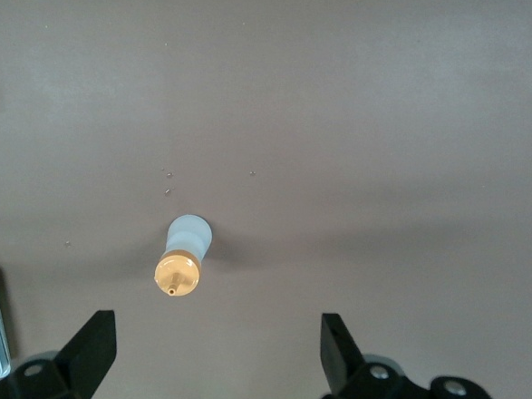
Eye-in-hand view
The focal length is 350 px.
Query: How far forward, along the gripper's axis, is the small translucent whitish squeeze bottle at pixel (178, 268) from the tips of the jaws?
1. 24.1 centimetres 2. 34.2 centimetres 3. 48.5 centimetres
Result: 1
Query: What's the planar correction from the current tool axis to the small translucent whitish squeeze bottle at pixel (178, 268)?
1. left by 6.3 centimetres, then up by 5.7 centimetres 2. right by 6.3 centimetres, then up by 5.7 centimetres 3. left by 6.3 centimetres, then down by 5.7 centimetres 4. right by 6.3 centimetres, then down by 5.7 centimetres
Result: 3
